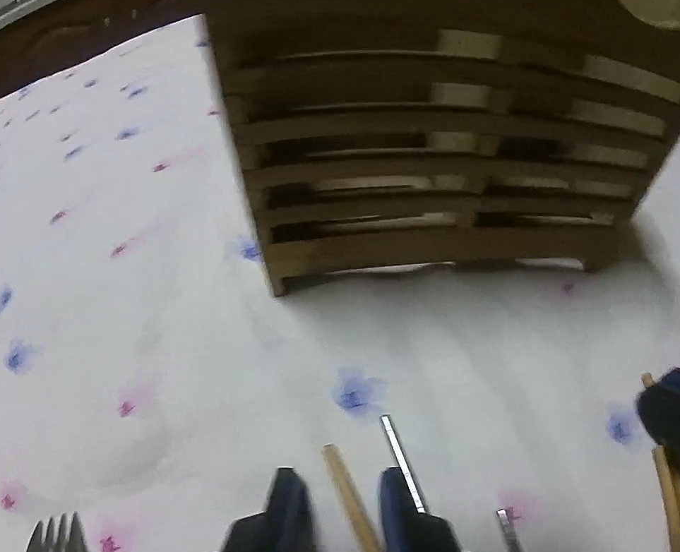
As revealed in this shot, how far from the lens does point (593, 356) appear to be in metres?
0.149

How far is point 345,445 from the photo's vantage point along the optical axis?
133 mm

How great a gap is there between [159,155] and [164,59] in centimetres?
13.5

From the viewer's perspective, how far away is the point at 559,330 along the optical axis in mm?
157

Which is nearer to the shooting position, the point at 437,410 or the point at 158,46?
the point at 437,410

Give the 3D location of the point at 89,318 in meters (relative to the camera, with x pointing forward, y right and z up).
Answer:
(0.171, -0.111, -0.014)

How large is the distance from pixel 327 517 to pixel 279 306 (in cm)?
8.0

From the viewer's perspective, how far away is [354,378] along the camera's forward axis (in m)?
0.147

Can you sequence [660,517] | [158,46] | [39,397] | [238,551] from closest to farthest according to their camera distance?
[238,551], [660,517], [39,397], [158,46]

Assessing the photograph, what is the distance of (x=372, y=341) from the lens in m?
0.155

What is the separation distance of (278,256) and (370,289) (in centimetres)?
3.9

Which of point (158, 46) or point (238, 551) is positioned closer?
point (238, 551)

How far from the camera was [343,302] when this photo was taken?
165mm

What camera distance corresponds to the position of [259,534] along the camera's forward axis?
0.284ft

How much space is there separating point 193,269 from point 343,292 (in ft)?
0.215

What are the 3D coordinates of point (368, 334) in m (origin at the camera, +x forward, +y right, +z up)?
(0.157, 0.010, -0.021)

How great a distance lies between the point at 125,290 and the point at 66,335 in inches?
1.36

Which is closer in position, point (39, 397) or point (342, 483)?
point (342, 483)

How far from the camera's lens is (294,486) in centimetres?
11.6

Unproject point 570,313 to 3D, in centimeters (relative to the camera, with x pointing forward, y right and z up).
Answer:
(16.1, 9.4, -1.2)

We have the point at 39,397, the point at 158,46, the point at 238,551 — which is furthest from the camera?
the point at 158,46

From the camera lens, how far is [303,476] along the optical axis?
126 mm

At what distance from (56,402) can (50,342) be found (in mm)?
31
